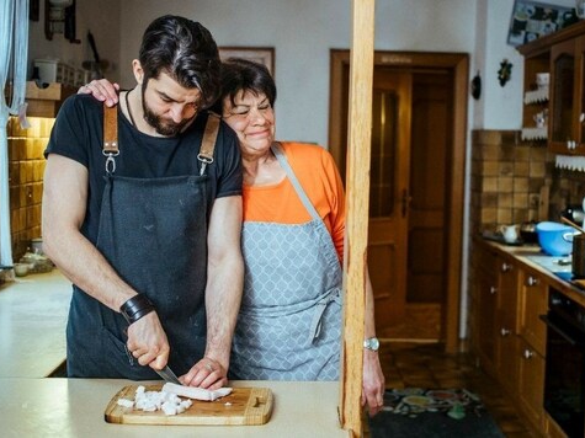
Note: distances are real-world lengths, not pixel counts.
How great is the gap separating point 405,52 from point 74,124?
4.18 meters

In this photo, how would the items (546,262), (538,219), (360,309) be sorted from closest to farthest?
(360,309) < (546,262) < (538,219)

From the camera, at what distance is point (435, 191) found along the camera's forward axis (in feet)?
24.8

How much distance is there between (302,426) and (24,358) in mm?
1088

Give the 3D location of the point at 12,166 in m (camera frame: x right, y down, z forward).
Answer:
(-1.09, -0.21, 3.58)

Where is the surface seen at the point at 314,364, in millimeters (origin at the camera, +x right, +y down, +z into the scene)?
(59, 385, 2380)

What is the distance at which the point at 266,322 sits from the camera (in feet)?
7.76

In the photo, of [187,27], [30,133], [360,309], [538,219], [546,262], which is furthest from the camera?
[538,219]

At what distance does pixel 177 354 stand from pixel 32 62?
6.92 feet

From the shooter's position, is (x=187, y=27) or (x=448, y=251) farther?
(x=448, y=251)

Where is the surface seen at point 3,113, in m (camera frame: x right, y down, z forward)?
(-1.05, -0.38, 3.31)

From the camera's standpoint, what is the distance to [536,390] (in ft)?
14.0

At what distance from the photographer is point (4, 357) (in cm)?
253

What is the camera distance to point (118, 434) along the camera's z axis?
171 cm

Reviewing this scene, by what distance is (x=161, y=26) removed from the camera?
6.61 ft

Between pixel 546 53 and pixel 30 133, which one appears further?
pixel 546 53

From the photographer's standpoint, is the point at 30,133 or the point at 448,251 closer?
the point at 30,133

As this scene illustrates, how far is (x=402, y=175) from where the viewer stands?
6.66 metres

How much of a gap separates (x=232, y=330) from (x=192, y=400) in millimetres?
322

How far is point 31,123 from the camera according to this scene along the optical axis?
3.80m

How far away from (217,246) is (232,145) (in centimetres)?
25

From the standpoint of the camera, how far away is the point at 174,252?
2.16 meters

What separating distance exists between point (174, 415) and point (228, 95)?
890 millimetres
